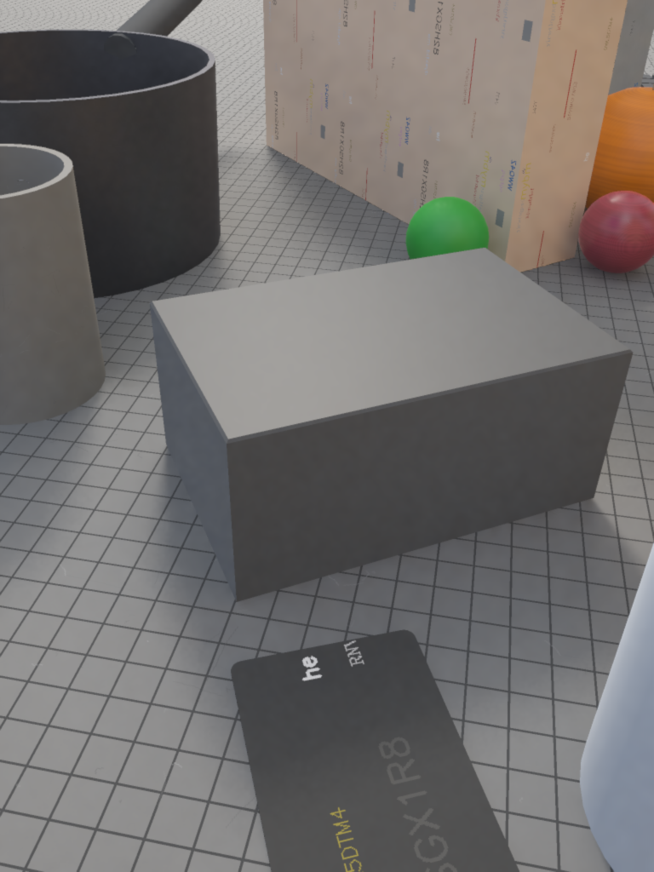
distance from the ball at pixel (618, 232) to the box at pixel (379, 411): 254 mm.
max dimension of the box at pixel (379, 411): 156 mm.
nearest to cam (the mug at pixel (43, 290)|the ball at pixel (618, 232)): The mug.
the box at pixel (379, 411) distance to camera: 230 mm.
